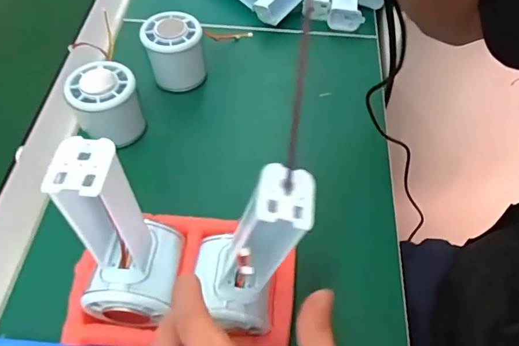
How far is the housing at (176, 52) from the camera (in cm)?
44.8
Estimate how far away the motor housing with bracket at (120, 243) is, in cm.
25.6
